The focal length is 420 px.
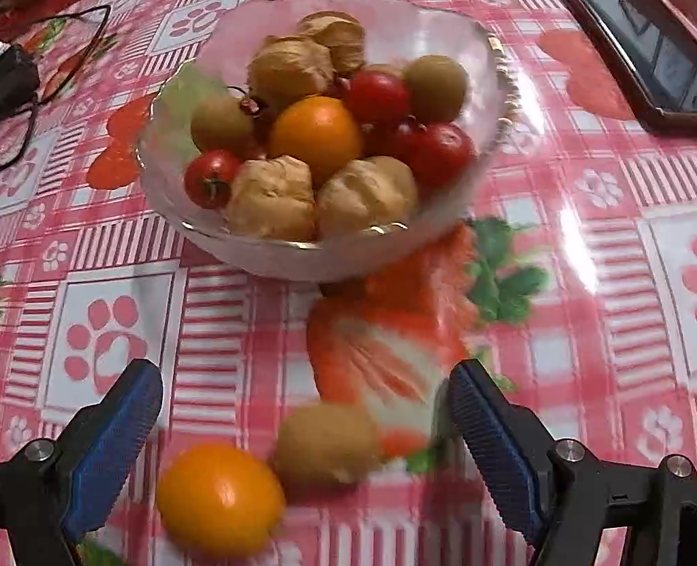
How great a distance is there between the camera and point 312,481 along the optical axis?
10.4cm

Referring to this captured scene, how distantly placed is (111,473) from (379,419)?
77mm

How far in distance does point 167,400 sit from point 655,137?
230 mm

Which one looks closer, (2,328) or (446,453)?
(446,453)

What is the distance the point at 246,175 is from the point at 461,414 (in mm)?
90

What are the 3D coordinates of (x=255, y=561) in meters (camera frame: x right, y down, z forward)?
(-0.026, 0.088, 0.109)

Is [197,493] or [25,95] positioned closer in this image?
[197,493]

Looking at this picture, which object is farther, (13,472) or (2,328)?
(2,328)

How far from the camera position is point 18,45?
24.8 centimetres

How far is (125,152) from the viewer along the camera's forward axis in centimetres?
19.7

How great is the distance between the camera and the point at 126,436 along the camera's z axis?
87 millimetres

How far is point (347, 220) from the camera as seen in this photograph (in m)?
0.109

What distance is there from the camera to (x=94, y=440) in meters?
0.073

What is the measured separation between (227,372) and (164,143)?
0.083 m

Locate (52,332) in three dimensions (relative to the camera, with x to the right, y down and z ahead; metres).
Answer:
(-0.134, 0.026, 0.157)

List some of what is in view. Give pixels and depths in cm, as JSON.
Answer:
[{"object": "tabletop", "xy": [640, 398], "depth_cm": 10.9}]

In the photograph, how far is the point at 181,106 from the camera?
139 millimetres

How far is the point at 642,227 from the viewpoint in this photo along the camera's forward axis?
131 mm
